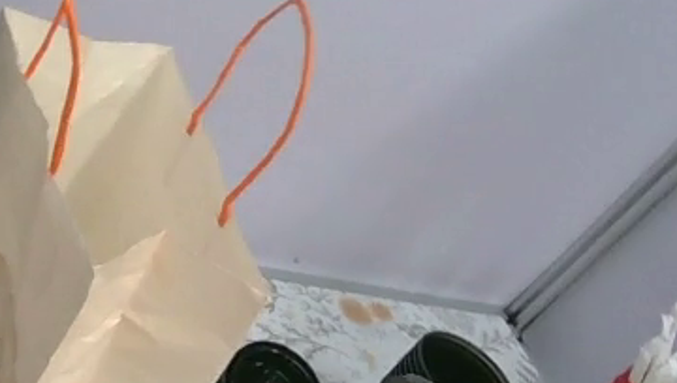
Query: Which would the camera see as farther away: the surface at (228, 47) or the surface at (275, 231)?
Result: The surface at (275, 231).
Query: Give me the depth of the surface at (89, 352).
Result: 36.7 cm.
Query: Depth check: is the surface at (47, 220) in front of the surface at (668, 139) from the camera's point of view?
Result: Yes.
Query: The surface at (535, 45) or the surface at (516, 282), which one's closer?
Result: The surface at (535, 45).
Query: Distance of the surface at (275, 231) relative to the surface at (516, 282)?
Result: 37.6 cm.
